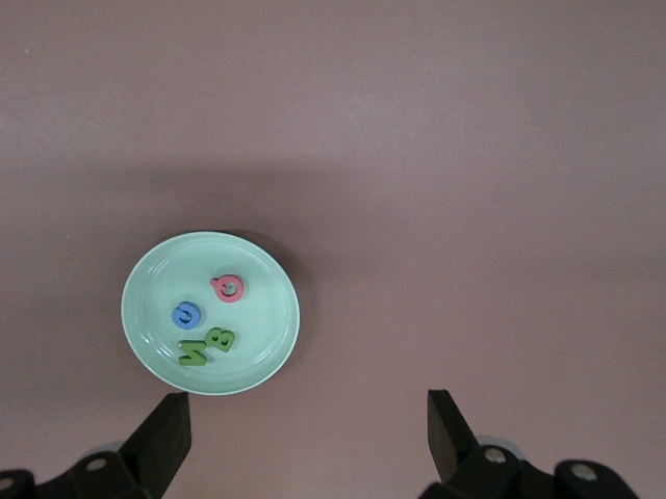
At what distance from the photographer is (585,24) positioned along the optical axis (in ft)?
1.362

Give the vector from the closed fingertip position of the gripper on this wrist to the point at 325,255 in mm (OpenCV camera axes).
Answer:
(-1, -55, 299)

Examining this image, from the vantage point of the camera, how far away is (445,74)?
421mm

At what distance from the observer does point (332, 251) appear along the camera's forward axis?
0.462m

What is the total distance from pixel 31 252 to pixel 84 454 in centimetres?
27.1

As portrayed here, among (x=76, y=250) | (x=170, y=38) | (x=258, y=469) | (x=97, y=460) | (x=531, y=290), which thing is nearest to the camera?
(x=97, y=460)

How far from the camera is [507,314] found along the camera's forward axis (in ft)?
1.606

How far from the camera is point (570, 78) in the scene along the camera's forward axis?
16.81 inches

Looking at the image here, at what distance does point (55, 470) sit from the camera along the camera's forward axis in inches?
20.41

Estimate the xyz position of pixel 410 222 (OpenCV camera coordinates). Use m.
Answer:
(0.085, -0.032, 0.458)

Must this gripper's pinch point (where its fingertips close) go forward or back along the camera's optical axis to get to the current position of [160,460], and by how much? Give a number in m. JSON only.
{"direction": "back", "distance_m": 0.040}

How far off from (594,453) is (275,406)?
439mm

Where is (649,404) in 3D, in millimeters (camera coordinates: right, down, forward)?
(417, 204, 529)

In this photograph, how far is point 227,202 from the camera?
44.4 cm

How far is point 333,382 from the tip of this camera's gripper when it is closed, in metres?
0.354

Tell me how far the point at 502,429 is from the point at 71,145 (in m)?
0.620

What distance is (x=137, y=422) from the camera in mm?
506

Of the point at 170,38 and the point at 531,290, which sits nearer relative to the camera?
the point at 170,38

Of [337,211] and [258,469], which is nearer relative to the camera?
[337,211]

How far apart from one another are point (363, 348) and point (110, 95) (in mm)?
396

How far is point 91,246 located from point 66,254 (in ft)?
0.099

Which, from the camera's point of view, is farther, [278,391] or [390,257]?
[278,391]

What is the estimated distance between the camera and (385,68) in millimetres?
418

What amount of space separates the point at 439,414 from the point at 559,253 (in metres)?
0.418

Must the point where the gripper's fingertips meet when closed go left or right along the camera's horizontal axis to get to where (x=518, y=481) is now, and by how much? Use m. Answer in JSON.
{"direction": "right", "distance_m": 0.055}

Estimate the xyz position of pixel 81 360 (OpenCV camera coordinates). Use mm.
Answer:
(-307, 132, 483)

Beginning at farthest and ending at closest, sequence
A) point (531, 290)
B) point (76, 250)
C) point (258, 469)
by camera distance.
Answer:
point (258, 469)
point (531, 290)
point (76, 250)
